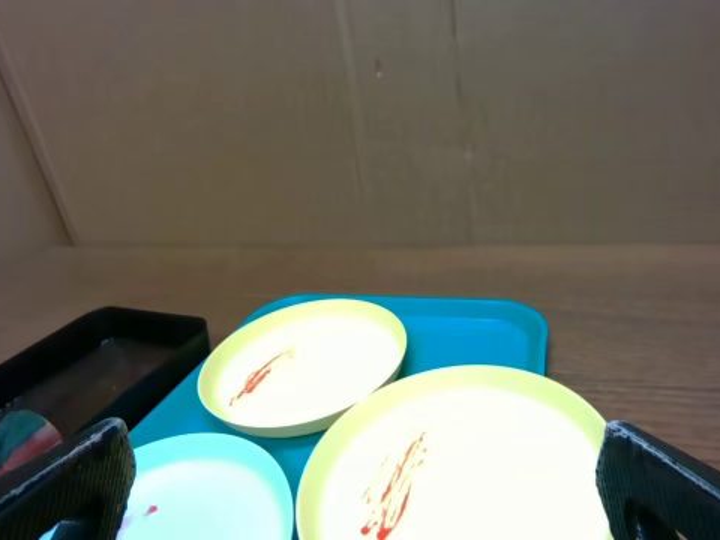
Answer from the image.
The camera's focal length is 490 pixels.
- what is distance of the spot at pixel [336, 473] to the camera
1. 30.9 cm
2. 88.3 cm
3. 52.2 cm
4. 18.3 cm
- 1.
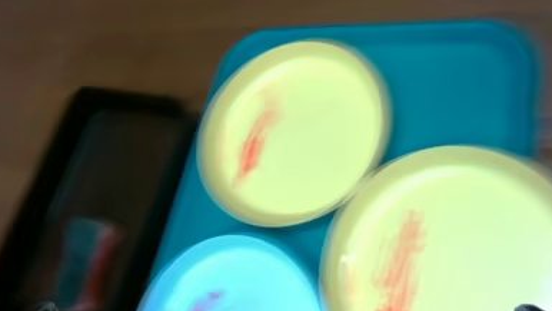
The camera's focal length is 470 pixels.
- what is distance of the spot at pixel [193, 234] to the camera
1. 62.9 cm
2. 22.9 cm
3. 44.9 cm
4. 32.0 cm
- 3.
